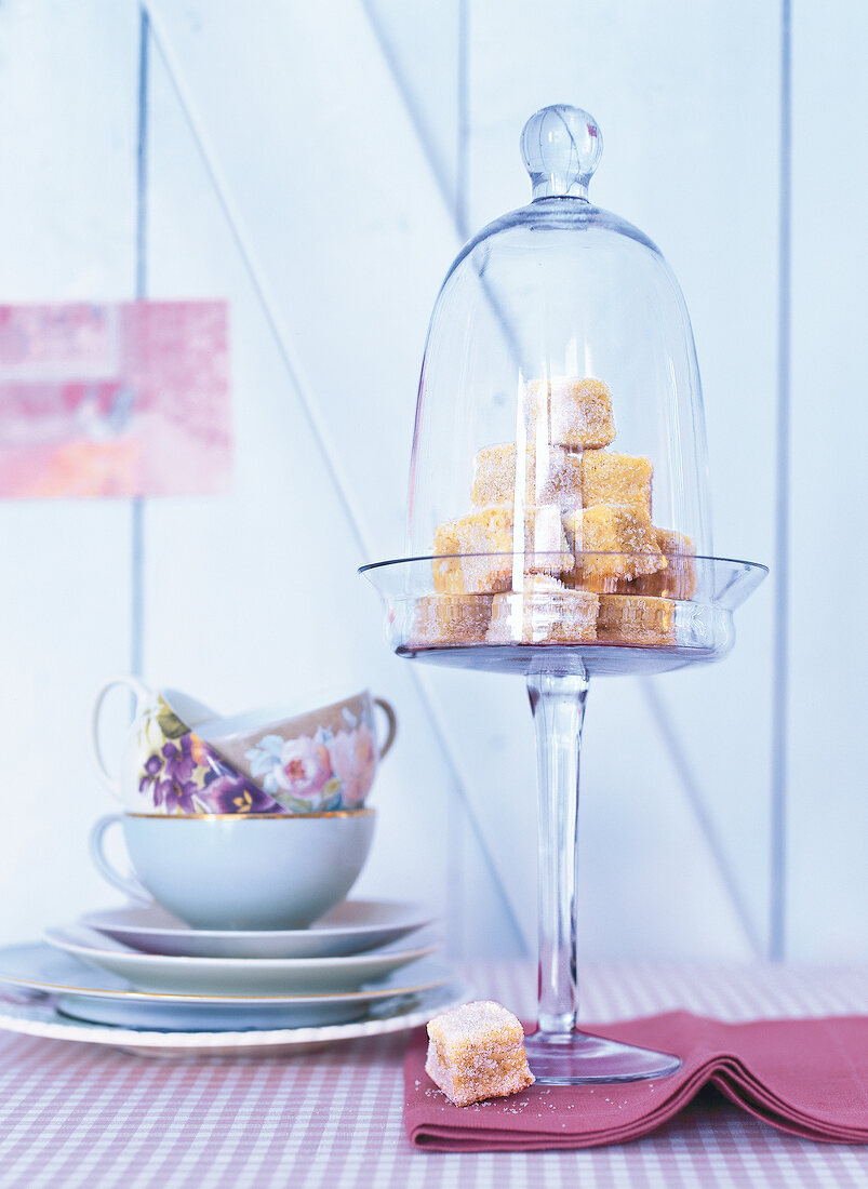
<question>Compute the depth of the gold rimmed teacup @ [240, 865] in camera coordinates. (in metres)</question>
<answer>0.732 m</answer>
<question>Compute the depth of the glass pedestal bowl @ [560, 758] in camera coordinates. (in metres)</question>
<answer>0.691 m</answer>
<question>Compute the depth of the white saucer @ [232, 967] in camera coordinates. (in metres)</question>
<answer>0.692 m</answer>
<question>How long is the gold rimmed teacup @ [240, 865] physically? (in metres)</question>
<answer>0.109 m</answer>
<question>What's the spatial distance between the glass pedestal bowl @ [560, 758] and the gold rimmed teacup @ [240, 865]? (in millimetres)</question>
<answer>140 mm</answer>
